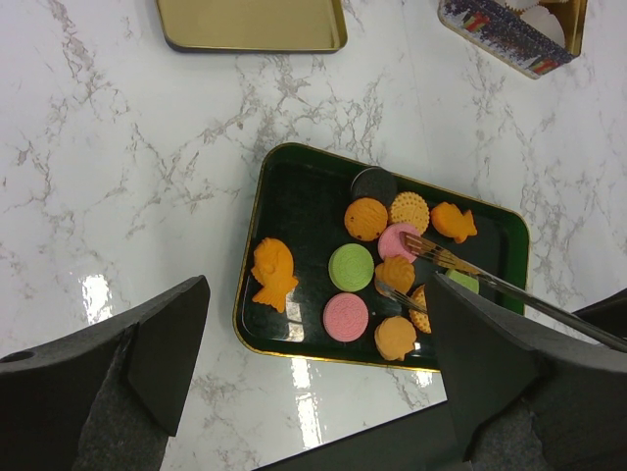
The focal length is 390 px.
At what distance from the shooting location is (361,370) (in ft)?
1.204

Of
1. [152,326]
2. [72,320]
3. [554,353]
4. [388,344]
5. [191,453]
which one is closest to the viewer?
[554,353]

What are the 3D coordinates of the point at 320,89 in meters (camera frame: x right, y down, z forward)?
(0.002, -0.145, 0.378)

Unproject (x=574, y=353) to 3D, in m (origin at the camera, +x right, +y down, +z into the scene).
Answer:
(0.050, 0.023, 0.074)

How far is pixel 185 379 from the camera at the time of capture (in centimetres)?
12.3

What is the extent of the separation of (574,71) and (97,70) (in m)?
0.587

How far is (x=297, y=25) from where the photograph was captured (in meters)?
0.372

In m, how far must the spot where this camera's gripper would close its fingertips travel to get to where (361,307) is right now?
0.220

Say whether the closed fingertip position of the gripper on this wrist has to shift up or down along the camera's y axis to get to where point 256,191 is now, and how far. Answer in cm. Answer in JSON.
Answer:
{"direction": "up", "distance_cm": 5.6}

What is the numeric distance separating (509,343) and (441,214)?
0.322 m

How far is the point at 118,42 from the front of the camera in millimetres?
313

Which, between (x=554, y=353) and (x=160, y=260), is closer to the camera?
(x=554, y=353)

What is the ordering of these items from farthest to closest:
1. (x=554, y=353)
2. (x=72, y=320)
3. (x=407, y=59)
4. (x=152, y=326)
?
(x=407, y=59) > (x=72, y=320) > (x=152, y=326) > (x=554, y=353)

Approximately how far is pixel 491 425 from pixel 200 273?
26.8 centimetres

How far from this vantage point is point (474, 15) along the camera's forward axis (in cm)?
42.1

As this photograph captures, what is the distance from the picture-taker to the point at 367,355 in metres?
0.358

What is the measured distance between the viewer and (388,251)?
0.371 metres

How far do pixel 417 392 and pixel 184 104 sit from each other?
0.351m

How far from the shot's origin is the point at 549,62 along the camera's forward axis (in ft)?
1.504

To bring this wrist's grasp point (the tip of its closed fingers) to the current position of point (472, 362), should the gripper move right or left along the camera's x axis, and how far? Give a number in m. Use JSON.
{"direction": "right", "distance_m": 0.043}

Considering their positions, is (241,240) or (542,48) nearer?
(241,240)

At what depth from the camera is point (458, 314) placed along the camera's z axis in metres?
0.114

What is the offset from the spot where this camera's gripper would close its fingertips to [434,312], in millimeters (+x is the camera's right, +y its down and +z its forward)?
(43, 9, -11)

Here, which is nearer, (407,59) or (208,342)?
(208,342)

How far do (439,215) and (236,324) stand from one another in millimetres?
226

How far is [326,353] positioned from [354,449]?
9.8 cm

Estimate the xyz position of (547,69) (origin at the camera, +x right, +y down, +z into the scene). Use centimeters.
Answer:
(28.2, -20.7, 47.0)
